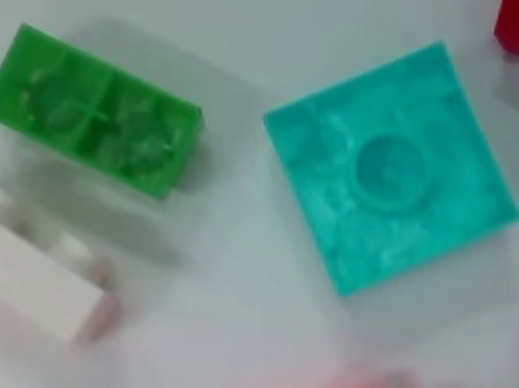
Q: If this image were displayed normally, would the green brick seen at (88, 108) show up on the right or left half?
[A] right
[B] left
A: B
Q: Does the part of the translucent teal square plate seen at (389, 167) lie within pixel columns 0 to width / 2?
[A] no
[B] yes
A: A
Q: Which of the image's two halves, left or right, should you print if you want the part of the translucent teal square plate seen at (389, 167) in the print?
[A] left
[B] right
A: B
Q: Which way should the gripper drift, right or left, to bump into the green brick seen at (88, 108)?
[A] left
[B] right
A: A
